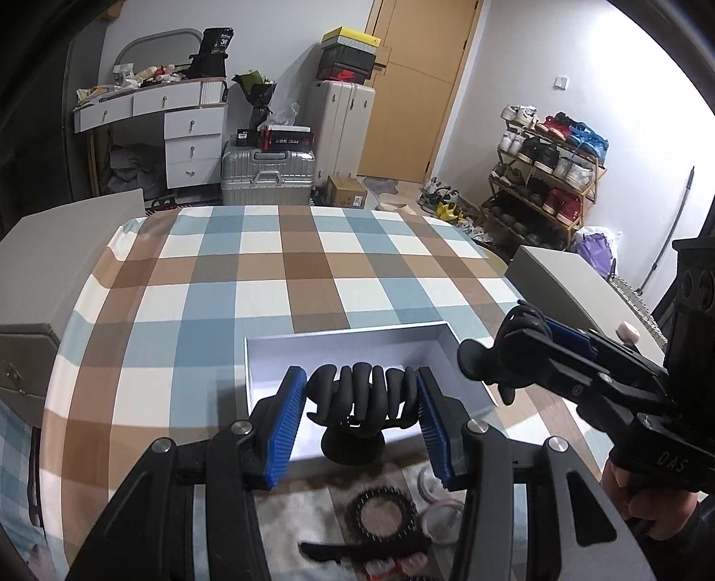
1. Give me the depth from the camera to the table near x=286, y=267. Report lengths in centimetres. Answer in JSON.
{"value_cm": 37.2}
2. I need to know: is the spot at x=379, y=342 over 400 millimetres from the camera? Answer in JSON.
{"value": false}
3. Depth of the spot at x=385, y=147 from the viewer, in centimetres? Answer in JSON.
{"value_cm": 209.6}
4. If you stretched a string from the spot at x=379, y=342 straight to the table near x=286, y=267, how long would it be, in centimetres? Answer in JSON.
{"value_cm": 18.9}
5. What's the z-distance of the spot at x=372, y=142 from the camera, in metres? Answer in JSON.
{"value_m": 2.043}
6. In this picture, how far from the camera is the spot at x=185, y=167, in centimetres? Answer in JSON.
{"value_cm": 124.7}
